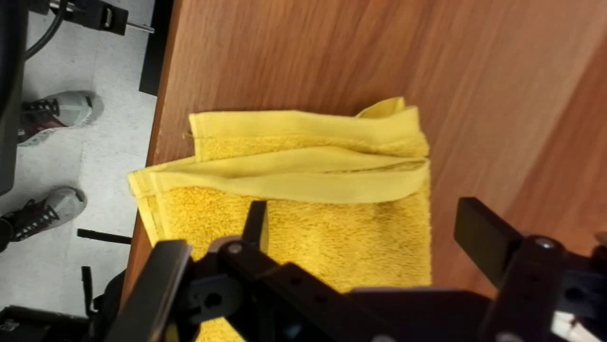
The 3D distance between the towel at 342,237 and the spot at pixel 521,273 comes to 124 mm.
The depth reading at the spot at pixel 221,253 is 113 mm.
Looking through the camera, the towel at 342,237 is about 211 mm away.
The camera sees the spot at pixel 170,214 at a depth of 202 mm.
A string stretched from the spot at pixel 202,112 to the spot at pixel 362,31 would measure 102 mm.
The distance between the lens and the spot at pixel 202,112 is 201 mm.
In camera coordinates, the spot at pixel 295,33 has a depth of 197 mm.
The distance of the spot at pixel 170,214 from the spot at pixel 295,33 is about 127 mm.
